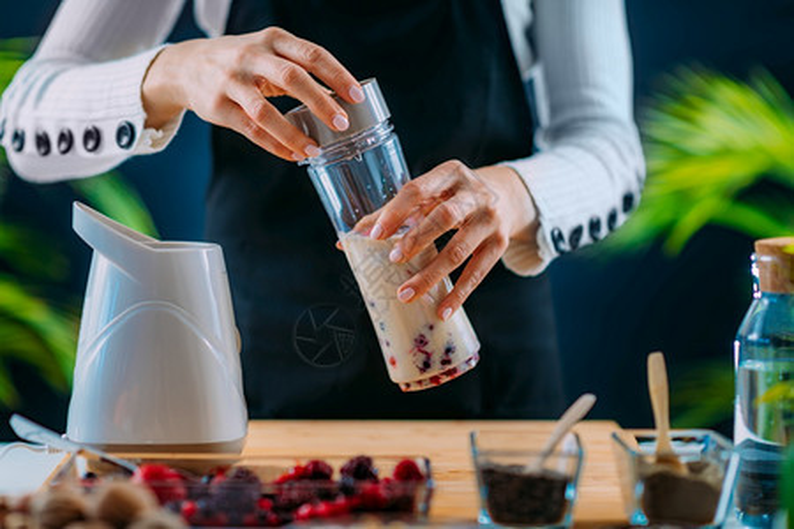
**Question:** Tell me the distance from the camera to the wooden scoop at (662, 413).
**Answer:** ~109.1 cm

**Question:** distance the raspberry at (161, 482) and the blackberry at (237, 492)
**Answer:** ~5.0 cm

**Question:** which one is more distant the blackberry at (237, 492) or the bottle cap at (353, 111)
**Answer:** the bottle cap

